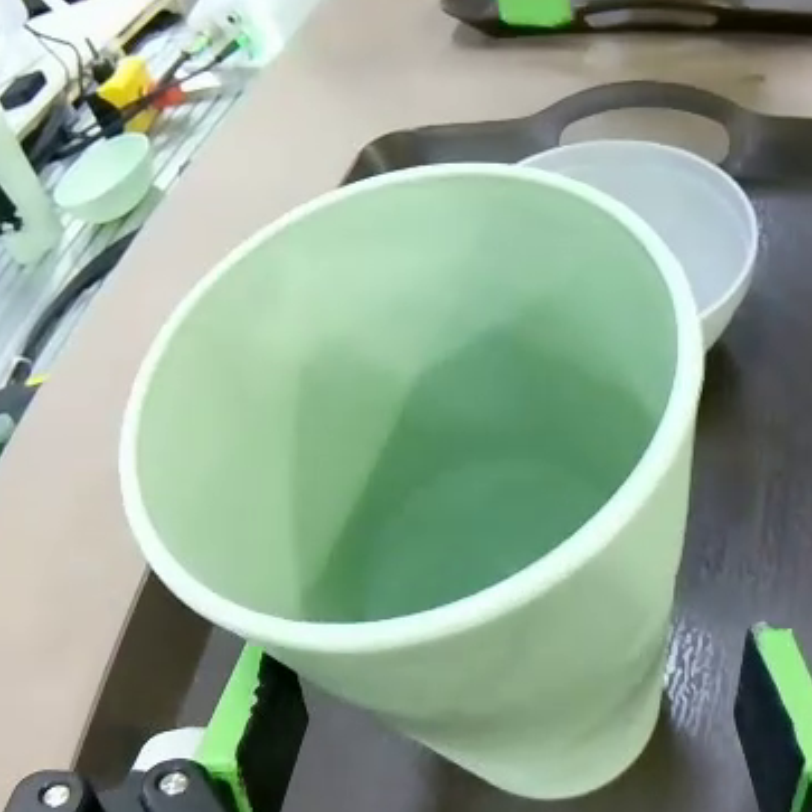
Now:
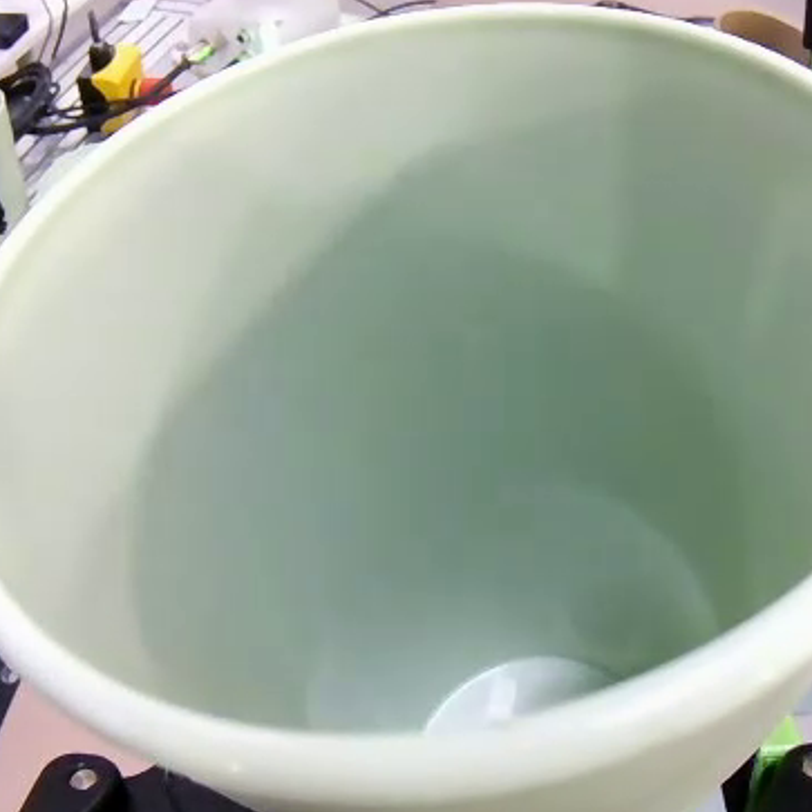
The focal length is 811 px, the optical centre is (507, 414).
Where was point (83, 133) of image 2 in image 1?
[102, 141]
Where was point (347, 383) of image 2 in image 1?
out of view
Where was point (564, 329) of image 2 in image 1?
out of view
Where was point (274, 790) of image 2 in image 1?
on the gripper
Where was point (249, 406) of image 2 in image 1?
out of view
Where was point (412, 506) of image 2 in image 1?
out of view
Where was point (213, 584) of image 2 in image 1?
out of view
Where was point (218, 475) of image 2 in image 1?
out of view
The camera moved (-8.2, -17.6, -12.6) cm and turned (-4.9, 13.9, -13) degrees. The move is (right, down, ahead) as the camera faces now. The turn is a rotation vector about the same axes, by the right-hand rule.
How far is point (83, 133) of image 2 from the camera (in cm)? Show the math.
In image 1: (102, 141)
Lens distortion: too large to triangulate
Estimated depth ≈ 78.8 cm
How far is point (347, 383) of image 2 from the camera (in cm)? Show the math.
In image 1: out of view, so can't triangulate
Estimated depth ≈ 13.1 cm
